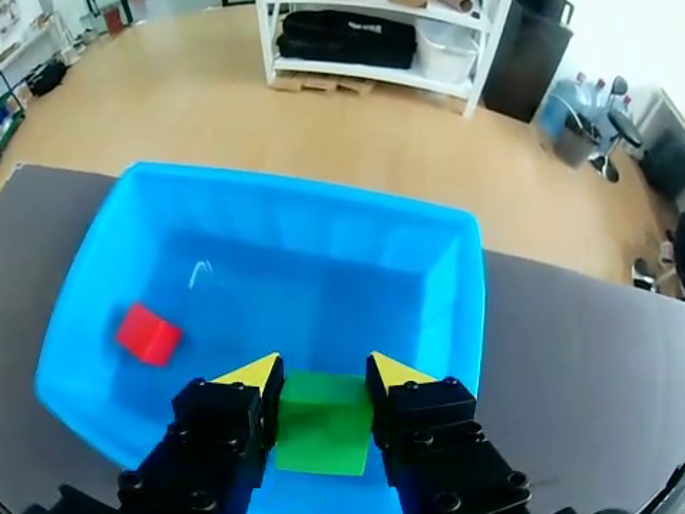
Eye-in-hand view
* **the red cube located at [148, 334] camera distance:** 153mm
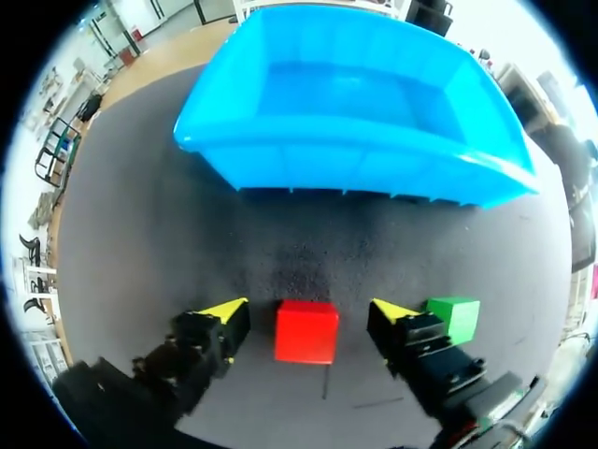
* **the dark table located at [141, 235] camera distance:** 118mm
